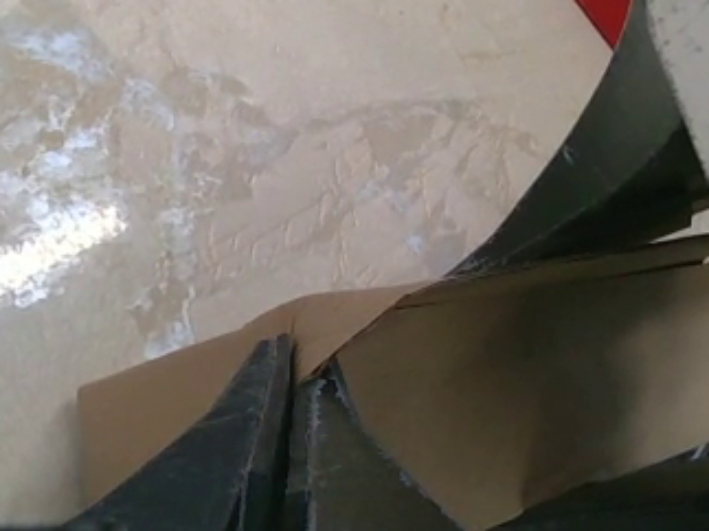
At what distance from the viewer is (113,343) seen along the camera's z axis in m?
0.25

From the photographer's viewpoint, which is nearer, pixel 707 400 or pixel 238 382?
pixel 238 382

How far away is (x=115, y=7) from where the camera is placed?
28.3 cm

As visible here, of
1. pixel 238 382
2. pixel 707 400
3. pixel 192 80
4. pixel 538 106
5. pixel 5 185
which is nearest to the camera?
pixel 238 382

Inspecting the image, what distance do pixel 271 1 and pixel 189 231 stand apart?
10.5 cm

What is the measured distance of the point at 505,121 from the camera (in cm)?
38.3

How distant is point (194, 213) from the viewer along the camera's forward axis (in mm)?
278

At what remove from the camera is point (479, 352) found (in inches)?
7.21

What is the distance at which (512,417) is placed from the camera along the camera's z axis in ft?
0.61

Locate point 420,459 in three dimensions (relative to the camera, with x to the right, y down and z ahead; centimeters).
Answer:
(1.3, 3.9, 17.4)

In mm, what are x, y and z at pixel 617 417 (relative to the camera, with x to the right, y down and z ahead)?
(62, 36, 203)

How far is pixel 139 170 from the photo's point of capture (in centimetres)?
27.1

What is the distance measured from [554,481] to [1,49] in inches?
7.88

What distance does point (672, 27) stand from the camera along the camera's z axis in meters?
0.07

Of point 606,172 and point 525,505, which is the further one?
point 525,505

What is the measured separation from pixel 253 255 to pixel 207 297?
2.4 centimetres

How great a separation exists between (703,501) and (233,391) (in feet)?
0.27

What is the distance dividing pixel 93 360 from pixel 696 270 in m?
0.17

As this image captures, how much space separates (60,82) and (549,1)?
0.27m

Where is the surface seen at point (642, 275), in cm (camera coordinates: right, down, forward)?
(7.0, 0.2, 20.9)

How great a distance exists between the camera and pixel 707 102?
0.07 m

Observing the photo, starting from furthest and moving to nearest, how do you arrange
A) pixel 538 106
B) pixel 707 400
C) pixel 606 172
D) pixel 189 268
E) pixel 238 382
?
pixel 538 106
pixel 189 268
pixel 707 400
pixel 606 172
pixel 238 382

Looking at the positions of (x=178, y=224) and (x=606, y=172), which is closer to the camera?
(x=606, y=172)
